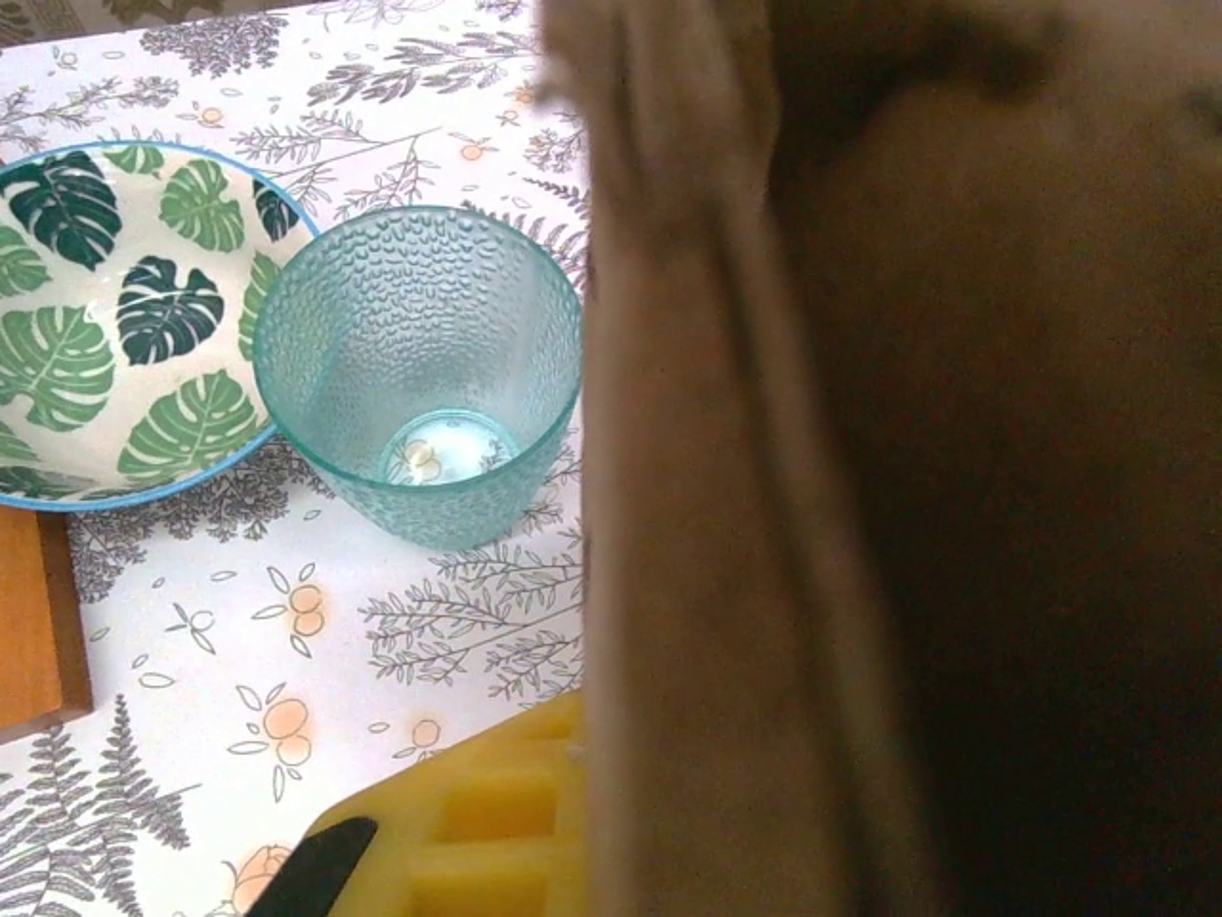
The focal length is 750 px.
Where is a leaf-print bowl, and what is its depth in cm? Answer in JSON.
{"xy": [115, 325], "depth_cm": 25.4}
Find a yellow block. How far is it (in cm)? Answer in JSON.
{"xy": [487, 822], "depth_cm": 7.3}
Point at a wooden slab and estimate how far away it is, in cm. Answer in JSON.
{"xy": [35, 631], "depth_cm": 21.2}
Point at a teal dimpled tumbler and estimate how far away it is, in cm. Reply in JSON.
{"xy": [421, 363], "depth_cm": 24.4}
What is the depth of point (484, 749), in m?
0.076
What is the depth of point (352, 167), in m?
0.307
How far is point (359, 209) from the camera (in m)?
0.299
